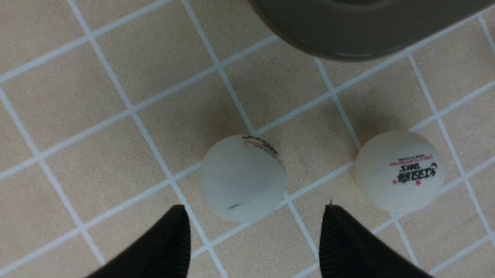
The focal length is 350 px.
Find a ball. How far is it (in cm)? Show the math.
Pixel: (399, 169)
Opposite edges: (368, 199), (431, 144)
Size in pixels = √((431 − 368)² + (199 − 144)²) = 84 px
Physical size ≈ 3.8 cm
Depth = focal length × physical size / size in pixels = 350 × 3.8 / 84 = 15.8 cm
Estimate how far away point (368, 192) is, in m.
0.164
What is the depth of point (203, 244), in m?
0.177
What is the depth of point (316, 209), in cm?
18.5
